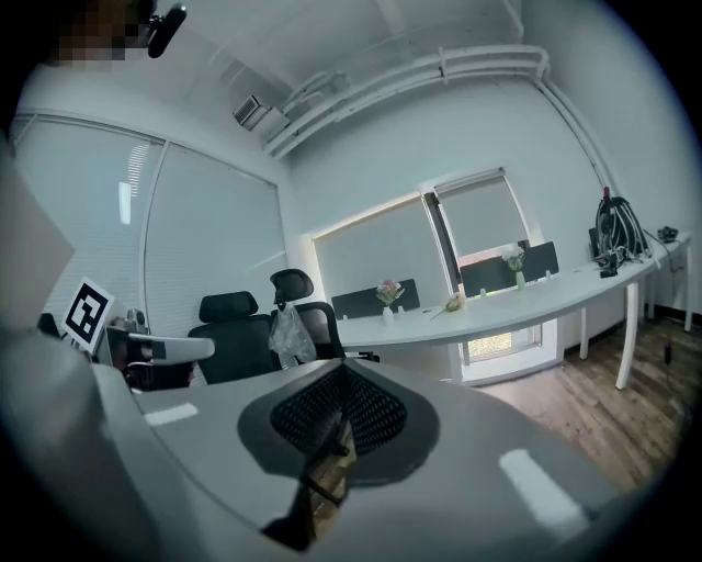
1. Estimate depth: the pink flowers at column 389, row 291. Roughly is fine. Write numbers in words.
Ninety-nine centimetres.
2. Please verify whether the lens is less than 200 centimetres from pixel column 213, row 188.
Yes.
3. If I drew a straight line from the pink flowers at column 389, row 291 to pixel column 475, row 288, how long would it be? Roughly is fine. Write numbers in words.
Sixty-six centimetres.
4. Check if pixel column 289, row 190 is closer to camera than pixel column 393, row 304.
No.
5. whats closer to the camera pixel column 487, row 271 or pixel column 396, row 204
Pixel column 487, row 271.
